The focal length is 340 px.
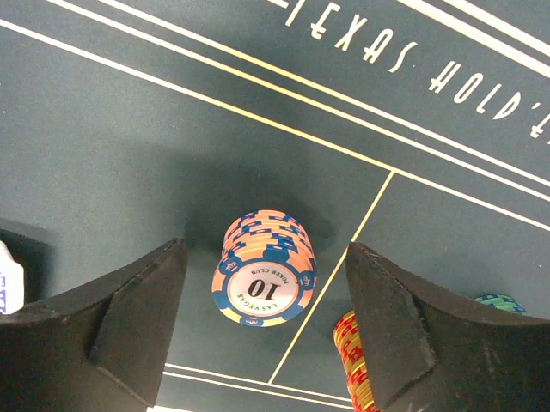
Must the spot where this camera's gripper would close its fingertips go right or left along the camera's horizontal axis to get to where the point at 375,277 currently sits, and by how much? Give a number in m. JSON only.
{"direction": "right", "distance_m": 0.036}

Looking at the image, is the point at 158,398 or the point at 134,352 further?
the point at 158,398

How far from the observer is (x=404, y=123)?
0.447 ft

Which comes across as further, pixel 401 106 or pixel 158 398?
pixel 158 398

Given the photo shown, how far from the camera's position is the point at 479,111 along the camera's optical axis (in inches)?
5.35

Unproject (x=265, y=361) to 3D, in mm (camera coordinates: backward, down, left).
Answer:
(-198, 92, 4)

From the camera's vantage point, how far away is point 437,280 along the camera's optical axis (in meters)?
0.18

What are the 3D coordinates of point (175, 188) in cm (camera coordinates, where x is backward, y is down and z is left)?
(-14.4, -0.7, 4.1)

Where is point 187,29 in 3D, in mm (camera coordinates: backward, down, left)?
(-117, -61, 30)

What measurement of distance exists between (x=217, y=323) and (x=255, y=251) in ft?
0.25

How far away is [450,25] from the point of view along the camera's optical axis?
0.12 metres

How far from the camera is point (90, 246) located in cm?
15.5

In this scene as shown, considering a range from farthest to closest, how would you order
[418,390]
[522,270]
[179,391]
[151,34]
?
[179,391]
[522,270]
[151,34]
[418,390]

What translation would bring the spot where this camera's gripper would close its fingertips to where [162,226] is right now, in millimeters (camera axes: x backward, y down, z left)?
(-3, -9, 47)

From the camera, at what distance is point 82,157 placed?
13.5 centimetres

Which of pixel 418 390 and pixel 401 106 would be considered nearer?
pixel 418 390

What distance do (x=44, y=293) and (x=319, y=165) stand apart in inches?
5.81

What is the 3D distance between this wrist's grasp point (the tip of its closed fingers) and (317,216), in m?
0.03

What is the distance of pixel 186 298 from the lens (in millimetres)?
172

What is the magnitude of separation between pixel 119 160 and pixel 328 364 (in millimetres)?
162

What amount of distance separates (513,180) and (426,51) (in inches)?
2.93

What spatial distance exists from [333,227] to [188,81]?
0.289 feet

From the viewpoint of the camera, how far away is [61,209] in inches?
5.72

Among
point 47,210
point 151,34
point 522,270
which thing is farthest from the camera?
point 522,270

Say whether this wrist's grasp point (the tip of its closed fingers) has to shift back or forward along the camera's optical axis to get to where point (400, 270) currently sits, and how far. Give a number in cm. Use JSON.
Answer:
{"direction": "back", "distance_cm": 4.3}

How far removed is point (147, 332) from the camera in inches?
4.06

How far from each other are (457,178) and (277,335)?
4.80 inches
